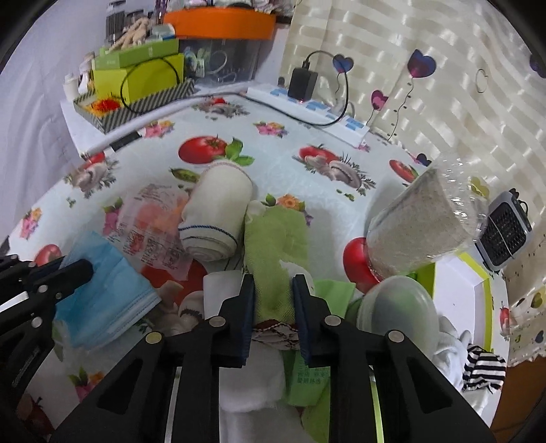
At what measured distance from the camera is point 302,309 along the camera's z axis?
89mm

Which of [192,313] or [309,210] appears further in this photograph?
[309,210]

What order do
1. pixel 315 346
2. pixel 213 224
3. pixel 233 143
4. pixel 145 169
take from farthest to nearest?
pixel 233 143 > pixel 145 169 > pixel 213 224 > pixel 315 346

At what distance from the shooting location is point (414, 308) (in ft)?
0.357

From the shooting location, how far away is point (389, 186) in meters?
0.288

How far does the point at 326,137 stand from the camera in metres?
0.336

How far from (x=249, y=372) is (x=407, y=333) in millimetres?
104

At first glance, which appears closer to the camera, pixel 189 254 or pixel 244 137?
pixel 189 254

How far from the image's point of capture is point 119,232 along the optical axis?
0.143 meters

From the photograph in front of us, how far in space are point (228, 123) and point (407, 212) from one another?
287 millimetres

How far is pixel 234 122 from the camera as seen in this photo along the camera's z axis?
30.7 cm

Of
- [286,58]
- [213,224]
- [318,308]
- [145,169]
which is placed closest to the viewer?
[318,308]

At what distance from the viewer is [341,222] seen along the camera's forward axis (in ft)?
0.724

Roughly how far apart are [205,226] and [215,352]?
0.292ft

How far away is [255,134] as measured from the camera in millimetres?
296

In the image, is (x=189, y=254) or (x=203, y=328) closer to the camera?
(x=203, y=328)

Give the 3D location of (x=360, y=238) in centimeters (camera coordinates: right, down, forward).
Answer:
(9.6, 1.0, 21.3)

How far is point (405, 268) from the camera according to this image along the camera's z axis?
163 millimetres

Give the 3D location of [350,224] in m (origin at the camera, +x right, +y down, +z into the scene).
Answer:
(0.087, -0.004, 0.221)

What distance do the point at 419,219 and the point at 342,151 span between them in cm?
21.7

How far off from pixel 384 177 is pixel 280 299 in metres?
0.290

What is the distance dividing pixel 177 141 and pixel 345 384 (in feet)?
1.021

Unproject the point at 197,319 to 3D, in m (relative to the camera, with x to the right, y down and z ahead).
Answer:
(-0.055, 0.068, 0.140)
